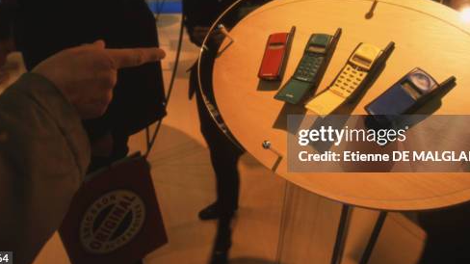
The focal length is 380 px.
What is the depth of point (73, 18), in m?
0.74
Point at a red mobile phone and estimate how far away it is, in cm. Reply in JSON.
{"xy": [275, 55], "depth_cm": 63.5}
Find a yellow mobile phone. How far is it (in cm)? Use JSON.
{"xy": [351, 78], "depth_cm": 56.6}
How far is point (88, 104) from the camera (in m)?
0.40
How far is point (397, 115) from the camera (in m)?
0.52
